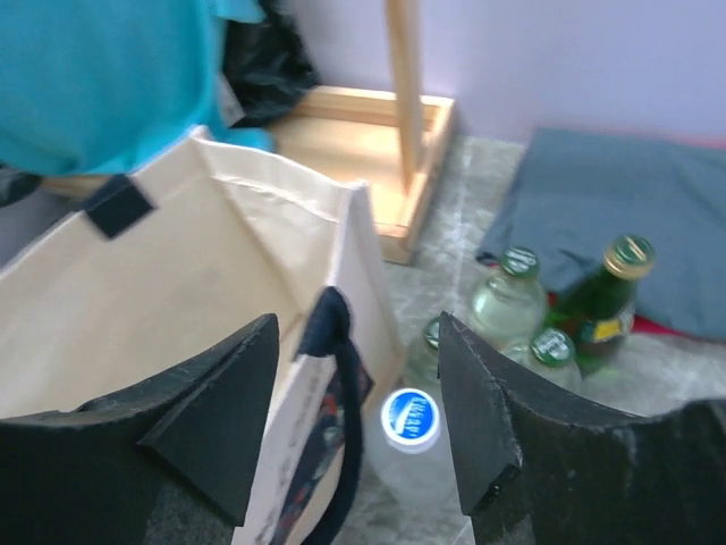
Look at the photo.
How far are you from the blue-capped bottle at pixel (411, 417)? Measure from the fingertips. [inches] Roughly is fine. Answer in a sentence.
The blue-capped bottle at pixel (411, 417) sits 4 inches from the gripper's fingertips.

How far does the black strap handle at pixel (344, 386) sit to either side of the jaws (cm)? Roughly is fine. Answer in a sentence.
The left/right displacement of the black strap handle at pixel (344, 386) relative to the tool tip is 1 centimetre left.

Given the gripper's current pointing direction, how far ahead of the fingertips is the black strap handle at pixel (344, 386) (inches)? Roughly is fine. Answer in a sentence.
The approach-axis offset between the TCP and the black strap handle at pixel (344, 386) is 1 inch.

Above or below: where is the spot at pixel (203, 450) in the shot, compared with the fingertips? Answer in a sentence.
The spot at pixel (203, 450) appears below the fingertips in the shot.

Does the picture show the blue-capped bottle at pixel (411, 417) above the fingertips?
No.

